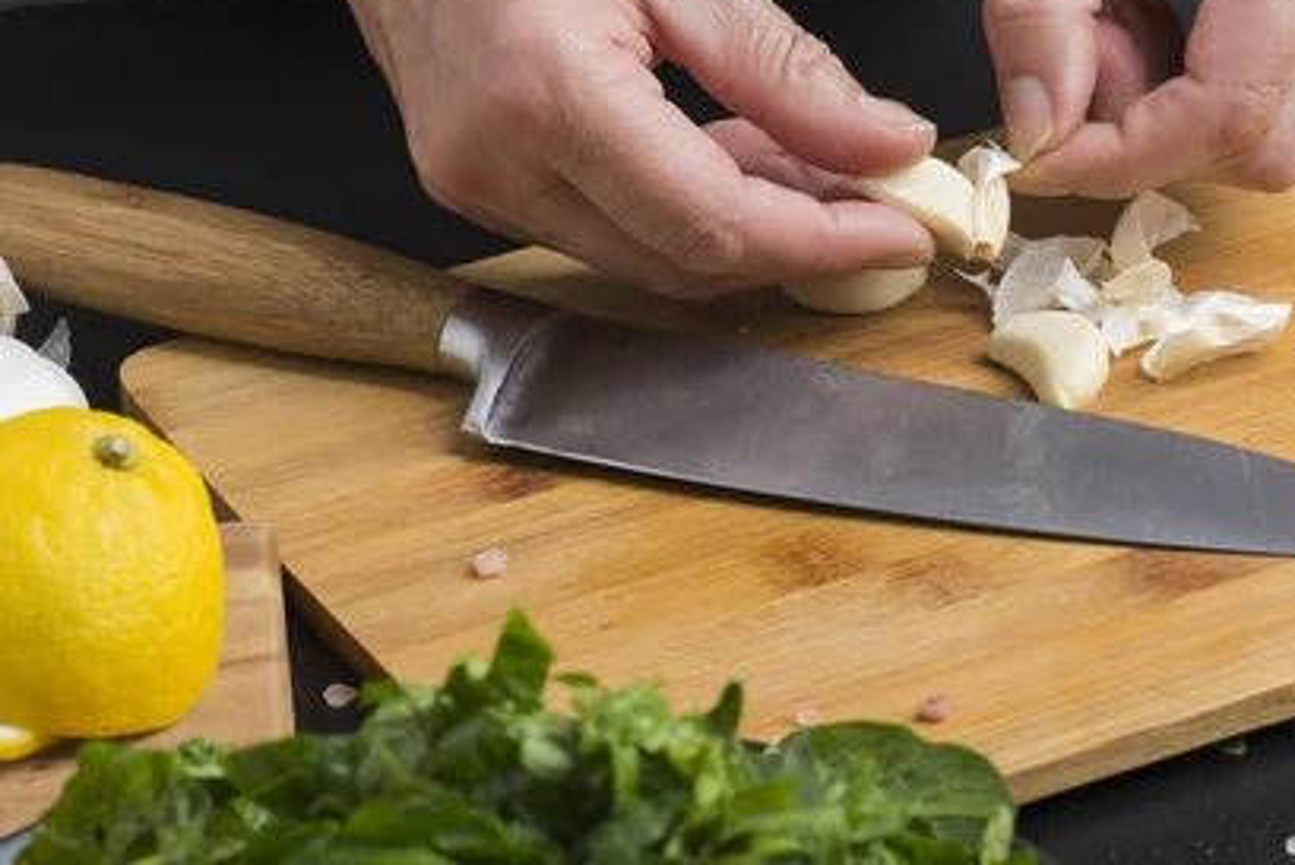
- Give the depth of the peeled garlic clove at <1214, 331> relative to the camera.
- 37.0 inches
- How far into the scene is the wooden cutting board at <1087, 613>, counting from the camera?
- 34.0 inches
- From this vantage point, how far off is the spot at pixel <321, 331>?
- 37.2 inches
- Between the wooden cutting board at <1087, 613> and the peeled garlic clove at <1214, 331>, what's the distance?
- 3.8 inches
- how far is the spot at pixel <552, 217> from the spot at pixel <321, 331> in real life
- 2.4 inches
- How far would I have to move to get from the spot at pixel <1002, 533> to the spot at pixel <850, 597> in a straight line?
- 1.4 inches
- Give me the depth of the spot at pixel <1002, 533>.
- 34.9 inches
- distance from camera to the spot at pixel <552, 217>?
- 36.4 inches
